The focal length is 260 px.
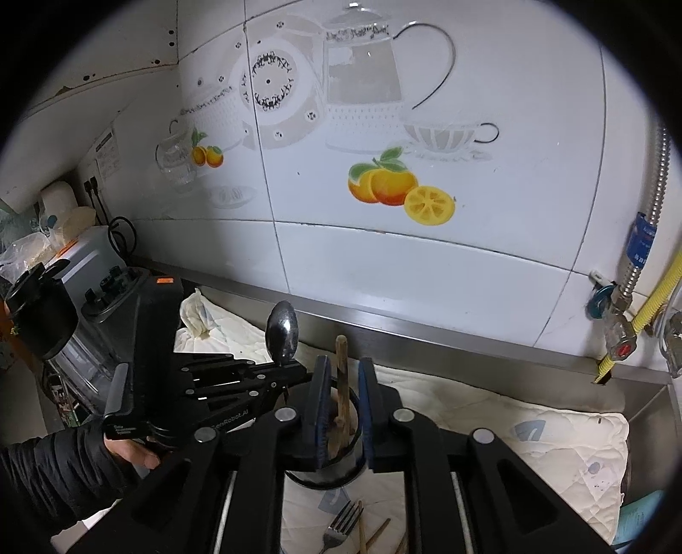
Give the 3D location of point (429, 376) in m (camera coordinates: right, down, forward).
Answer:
(0.108, 0.105, 0.305)

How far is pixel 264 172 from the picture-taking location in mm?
256

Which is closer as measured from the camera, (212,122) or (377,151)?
(377,151)

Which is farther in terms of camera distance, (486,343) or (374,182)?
(486,343)

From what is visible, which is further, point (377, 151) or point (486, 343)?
point (486, 343)

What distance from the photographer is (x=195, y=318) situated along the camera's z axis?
42.0 cm

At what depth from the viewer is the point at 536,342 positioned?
0.797 ft

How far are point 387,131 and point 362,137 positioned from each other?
2.3cm

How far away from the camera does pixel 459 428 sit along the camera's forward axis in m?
0.28

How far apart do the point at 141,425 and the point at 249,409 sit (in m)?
0.08

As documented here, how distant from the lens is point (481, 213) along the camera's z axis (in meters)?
0.20

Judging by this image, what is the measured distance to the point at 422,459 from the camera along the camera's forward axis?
0.06 m

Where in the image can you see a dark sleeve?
(51, 473)

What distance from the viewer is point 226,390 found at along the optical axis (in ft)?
0.56

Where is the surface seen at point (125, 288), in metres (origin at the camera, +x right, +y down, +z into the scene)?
(-0.375, -0.008, 0.333)

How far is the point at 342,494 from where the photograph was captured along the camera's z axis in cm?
23.9

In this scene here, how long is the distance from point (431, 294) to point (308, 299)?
0.16 meters

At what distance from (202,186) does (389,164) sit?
0.26 m
